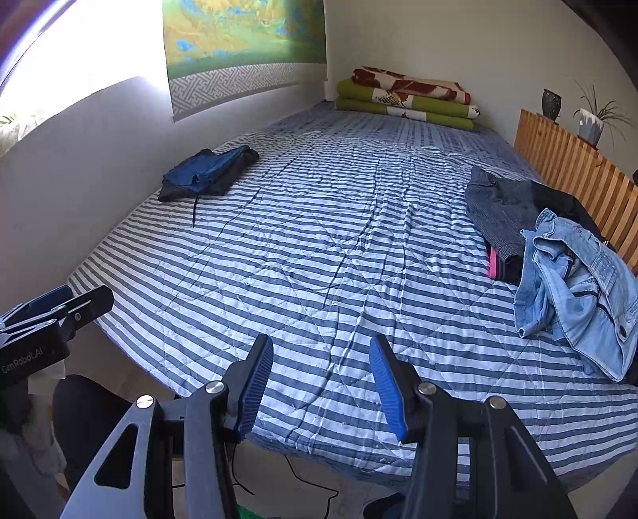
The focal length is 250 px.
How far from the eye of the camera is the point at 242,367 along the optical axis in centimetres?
9.6

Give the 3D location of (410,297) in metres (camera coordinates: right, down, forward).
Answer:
(0.122, 0.028, 0.316)

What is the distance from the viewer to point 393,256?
1.224ft

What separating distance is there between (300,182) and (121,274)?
0.457 m

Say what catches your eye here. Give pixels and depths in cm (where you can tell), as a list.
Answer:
- blue-and-white striped quilt [339,248]: 39.3 cm
- wooden slatted rail [574,168]
- dark grey garment [503,212]: 37.7 cm

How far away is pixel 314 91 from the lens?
135.9 cm

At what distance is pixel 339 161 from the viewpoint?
634mm

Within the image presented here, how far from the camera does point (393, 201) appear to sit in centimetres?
47.1

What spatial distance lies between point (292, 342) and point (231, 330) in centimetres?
8.3

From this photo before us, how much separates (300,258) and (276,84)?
3.706 feet

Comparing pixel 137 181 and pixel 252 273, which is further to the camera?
pixel 137 181

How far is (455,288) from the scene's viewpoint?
321 mm

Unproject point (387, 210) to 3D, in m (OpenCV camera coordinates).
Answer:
(0.129, -0.125, 0.448)

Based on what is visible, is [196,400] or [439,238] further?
[439,238]

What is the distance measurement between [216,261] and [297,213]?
7.09 inches

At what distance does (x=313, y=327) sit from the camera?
11.67 inches

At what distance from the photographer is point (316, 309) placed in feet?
1.027

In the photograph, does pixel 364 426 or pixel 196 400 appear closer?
pixel 196 400
